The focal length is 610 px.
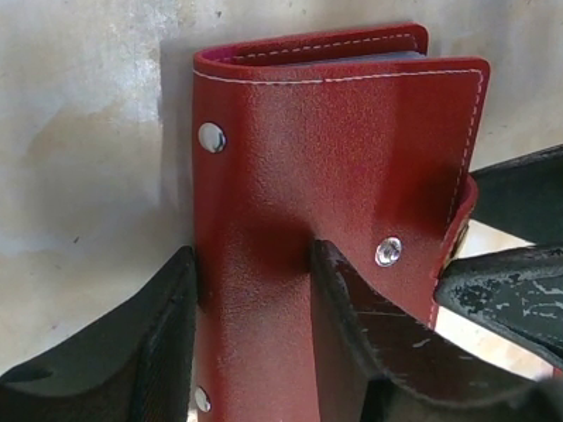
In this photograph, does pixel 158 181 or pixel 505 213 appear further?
pixel 505 213

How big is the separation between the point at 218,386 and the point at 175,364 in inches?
2.26

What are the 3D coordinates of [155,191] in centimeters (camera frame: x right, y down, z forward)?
(-2.9, -0.5, 14.0)

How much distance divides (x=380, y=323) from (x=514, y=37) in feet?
0.430

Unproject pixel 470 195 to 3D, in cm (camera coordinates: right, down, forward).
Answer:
(5.2, -0.4, 17.0)

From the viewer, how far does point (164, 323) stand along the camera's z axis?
0.312ft

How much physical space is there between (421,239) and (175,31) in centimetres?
8.8

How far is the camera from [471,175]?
7.10 inches

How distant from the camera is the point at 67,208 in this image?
0.426 ft

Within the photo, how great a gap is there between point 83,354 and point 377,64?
90mm

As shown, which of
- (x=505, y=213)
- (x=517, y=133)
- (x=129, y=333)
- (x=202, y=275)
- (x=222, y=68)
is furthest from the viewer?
(x=517, y=133)

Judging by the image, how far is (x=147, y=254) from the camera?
146 millimetres

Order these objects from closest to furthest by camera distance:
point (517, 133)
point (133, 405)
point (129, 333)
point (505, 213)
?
point (133, 405) < point (129, 333) < point (505, 213) < point (517, 133)

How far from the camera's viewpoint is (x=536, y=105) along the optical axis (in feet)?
0.686

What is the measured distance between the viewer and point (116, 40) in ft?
0.397

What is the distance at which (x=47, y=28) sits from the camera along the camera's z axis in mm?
113

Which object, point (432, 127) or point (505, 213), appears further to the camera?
point (505, 213)

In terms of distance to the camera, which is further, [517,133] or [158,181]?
[517,133]

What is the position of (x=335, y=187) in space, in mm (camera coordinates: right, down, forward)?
(13, -6, 146)

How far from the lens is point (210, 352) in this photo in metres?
0.153

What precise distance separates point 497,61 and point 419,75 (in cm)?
5.8

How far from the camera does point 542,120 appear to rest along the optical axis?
0.215m

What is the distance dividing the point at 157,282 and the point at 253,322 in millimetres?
41
